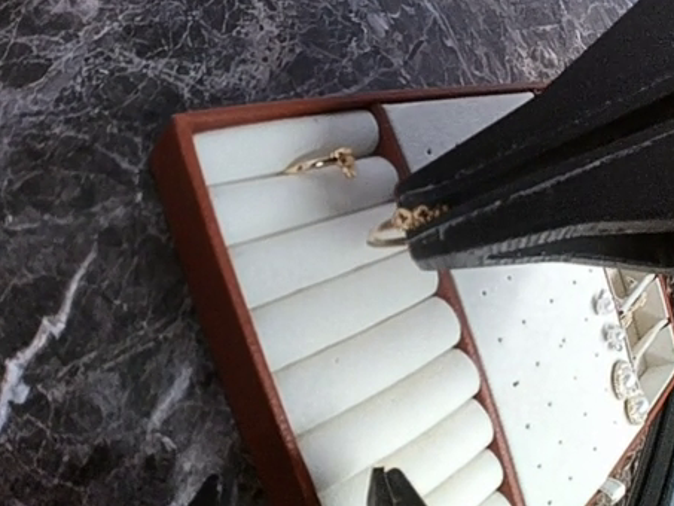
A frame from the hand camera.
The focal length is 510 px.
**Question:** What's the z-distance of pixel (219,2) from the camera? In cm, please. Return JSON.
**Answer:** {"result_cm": 14.6}

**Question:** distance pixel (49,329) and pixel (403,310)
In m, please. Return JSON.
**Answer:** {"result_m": 0.084}

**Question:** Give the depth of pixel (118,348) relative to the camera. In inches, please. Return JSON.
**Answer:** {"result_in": 4.3}

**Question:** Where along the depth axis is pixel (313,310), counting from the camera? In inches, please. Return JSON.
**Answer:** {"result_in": 4.4}

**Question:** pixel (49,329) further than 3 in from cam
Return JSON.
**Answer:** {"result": true}

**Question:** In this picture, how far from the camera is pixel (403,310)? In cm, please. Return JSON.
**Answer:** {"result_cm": 12.6}

